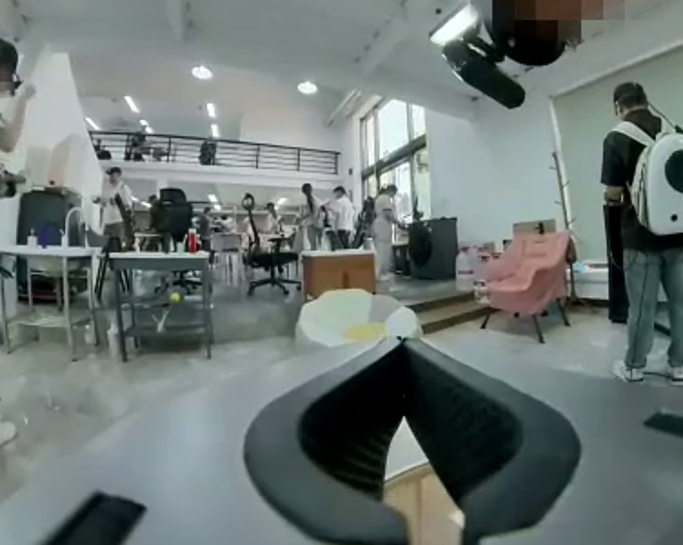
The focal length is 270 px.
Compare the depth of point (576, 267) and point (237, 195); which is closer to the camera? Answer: point (576, 267)
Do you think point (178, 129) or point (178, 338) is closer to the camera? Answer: point (178, 338)
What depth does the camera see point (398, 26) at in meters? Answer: 1.8
